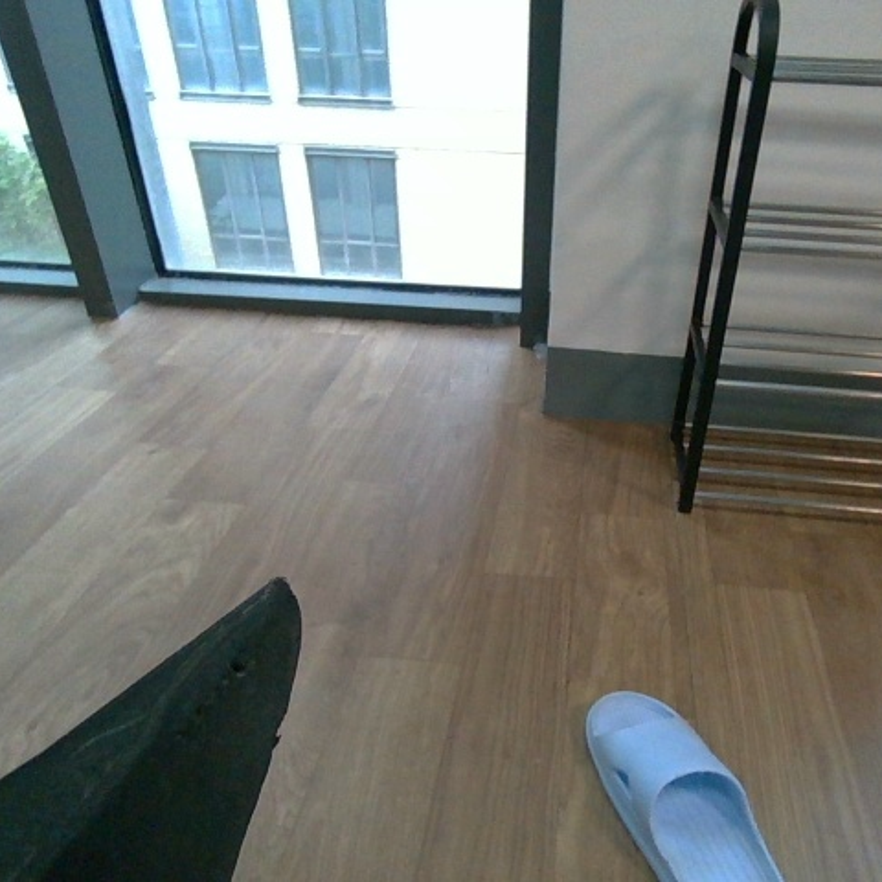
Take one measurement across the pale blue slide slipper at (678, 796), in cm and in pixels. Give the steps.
Real size ~ 8.5 cm
Endpoints: (627, 828), (726, 768)
Size in pixels = sqrt((726 - 627)**2 + (828 - 768)**2) = 116 px
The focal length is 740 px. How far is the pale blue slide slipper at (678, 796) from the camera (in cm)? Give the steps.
Depth = focal length * real size / size in pixels = 740 * 8.5 / 116 = 54.2 cm
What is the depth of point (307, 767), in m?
0.625
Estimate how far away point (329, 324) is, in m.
1.435
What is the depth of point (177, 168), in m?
1.599
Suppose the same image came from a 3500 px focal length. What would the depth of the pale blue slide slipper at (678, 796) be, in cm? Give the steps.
Depth = focal length * real size / size in pixels = 3500 * 8.5 / 116 = 256.5 cm
